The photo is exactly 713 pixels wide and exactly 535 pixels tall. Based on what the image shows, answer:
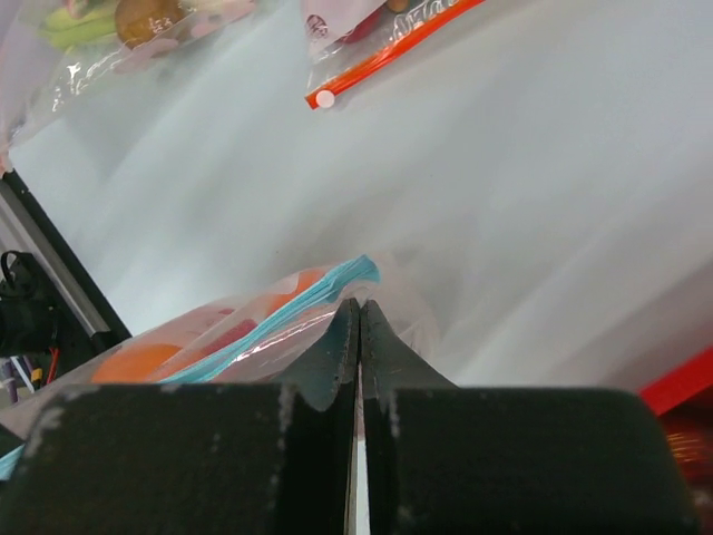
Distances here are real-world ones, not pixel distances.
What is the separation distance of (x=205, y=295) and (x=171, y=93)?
0.720 ft

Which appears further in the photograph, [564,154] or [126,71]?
[126,71]

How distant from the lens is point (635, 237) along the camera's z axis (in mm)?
292

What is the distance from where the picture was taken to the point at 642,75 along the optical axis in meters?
0.29

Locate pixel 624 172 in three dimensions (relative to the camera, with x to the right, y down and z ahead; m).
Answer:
(0.180, -0.068, 0.296)

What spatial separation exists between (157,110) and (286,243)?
0.724 ft

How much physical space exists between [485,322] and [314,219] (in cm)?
16.8

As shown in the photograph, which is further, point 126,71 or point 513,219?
point 126,71

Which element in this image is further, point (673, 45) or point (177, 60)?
point (177, 60)

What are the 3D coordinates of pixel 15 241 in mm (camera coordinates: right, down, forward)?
(-432, -37, 537)

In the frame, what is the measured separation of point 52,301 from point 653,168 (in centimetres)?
60.9

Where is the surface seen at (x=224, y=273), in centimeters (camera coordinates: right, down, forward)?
(-13.2, 0.3, 42.0)

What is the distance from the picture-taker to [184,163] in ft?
1.46

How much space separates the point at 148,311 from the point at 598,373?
1.374 ft

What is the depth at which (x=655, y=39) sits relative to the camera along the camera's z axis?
0.962 feet

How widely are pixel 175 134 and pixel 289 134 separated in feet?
0.46

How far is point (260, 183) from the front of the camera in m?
0.41

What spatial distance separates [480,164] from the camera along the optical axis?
13.11 inches

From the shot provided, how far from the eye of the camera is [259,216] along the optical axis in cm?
40.7

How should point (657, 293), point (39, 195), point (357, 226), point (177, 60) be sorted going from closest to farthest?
point (657, 293)
point (357, 226)
point (177, 60)
point (39, 195)

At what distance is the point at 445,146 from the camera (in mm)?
344

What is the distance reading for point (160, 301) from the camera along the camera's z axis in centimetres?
45.0

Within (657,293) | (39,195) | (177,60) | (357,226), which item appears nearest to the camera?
(657,293)
